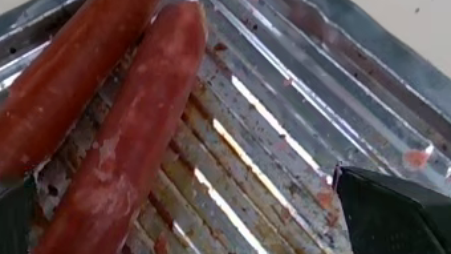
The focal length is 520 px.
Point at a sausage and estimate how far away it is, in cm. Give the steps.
Location: (49, 95)
Endpoints: (12, 84), (68, 131)
Span in pixels = sqrt((68 - 12)^2 + (131 - 84)^2) = 73 px
Physical span: about 1.9 cm
Depth = focal length * physical span / span in pixels = 520 * 1.9 / 73 = 13.5 cm
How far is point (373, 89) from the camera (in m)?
0.137
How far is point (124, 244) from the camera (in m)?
0.119
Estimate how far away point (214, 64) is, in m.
0.147
